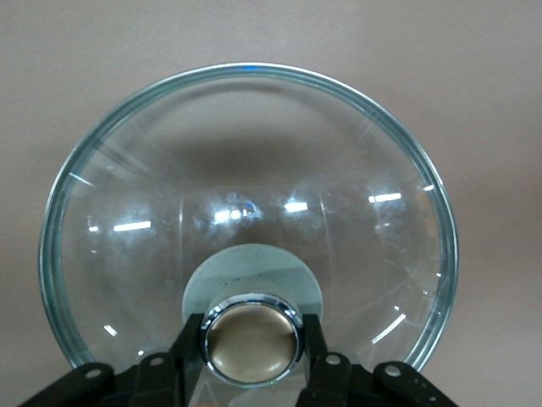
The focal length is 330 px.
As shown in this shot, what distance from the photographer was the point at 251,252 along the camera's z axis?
15.4 centimetres

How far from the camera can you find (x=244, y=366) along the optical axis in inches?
5.40

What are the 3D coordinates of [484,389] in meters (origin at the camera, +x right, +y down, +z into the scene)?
(0.204, 0.176, 0.315)

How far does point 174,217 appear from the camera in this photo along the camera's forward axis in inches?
8.60

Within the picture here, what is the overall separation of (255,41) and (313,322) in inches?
6.53

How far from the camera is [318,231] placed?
22.5 centimetres

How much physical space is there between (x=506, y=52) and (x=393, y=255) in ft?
0.516

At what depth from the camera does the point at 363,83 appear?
0.709 feet

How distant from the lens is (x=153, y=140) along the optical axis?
20.0 centimetres

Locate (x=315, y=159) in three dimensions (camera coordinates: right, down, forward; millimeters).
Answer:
(27, -31, 213)

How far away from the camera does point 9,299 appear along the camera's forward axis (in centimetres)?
23.4

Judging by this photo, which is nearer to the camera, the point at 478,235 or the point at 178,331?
the point at 178,331

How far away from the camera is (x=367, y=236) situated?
0.226 meters

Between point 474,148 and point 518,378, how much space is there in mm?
239

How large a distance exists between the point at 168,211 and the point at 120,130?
58 mm

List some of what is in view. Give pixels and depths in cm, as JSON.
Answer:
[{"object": "lid", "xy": [254, 213], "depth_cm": 22.4}]

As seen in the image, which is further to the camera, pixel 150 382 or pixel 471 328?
pixel 471 328

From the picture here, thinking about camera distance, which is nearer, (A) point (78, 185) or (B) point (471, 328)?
(A) point (78, 185)
